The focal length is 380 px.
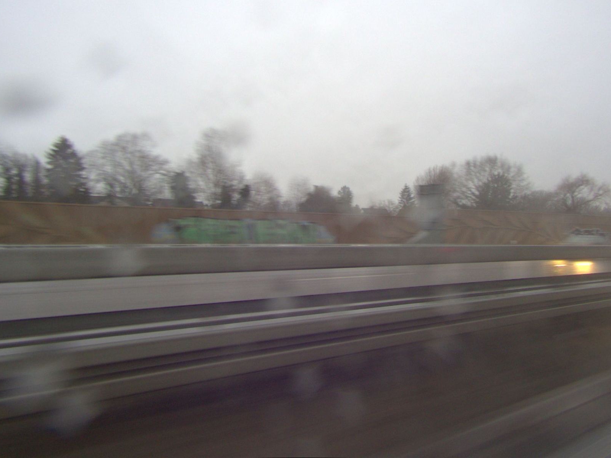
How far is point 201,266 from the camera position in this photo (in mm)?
2521

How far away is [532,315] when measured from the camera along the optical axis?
14.0ft

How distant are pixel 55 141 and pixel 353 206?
59496mm

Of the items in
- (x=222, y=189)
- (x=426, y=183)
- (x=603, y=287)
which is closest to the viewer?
(x=603, y=287)

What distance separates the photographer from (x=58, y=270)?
2.09m

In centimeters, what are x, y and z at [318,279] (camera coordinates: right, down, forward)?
(11, 41, 320)

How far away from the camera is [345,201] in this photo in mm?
63771

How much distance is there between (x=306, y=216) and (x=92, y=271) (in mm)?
30119

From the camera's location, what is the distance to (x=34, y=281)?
2.06 m

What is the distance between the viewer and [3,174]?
58933mm

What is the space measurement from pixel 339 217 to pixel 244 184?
29006 mm

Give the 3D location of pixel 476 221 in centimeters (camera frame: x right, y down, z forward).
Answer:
(1817, -72, 4004)

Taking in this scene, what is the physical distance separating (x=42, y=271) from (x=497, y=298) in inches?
158

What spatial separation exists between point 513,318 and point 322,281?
2388 mm

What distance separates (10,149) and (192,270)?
6963 cm

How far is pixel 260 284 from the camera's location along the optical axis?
2.83 m

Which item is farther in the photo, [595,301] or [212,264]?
[595,301]

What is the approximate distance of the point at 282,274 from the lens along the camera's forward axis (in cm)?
297

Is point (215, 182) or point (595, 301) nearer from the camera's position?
point (595, 301)

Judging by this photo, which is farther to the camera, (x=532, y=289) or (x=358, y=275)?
(x=532, y=289)

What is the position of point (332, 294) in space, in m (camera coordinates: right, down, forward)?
(0.28, 0.64, 3.81)

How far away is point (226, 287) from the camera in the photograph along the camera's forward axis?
264 centimetres

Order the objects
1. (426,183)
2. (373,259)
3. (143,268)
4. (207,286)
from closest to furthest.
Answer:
(143,268) → (207,286) → (373,259) → (426,183)
